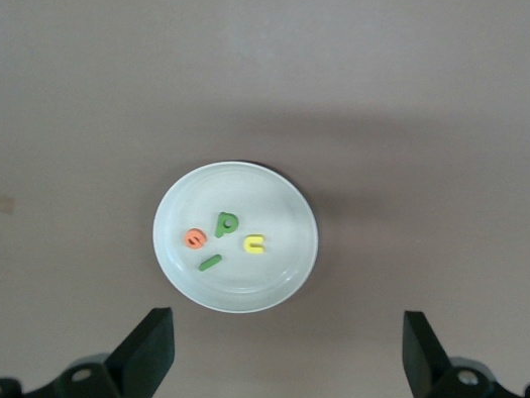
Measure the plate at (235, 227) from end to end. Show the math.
True size ≈ 19.9 cm
Edge pixels: (153, 237), (317, 237)
Apparent size = 317 − 153 = 164 px
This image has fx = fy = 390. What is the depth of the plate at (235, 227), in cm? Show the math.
Distance = focal length × true size / apparent size = 390 × 19.9 / 164 = 47.3 cm
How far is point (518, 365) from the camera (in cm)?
54.9
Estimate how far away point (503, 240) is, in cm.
50.4
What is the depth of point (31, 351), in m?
0.541
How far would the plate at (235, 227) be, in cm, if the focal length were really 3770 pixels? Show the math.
Distance = focal length × true size / apparent size = 3770 × 19.9 / 164 = 457.5 cm
